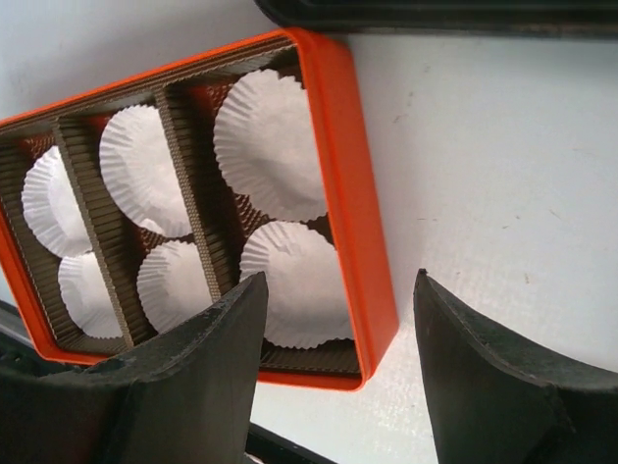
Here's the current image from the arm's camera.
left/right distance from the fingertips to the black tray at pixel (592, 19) right by 11.6 centimeters
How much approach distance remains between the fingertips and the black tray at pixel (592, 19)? 11.6 centimeters
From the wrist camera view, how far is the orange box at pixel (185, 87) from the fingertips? 18.3 centimeters
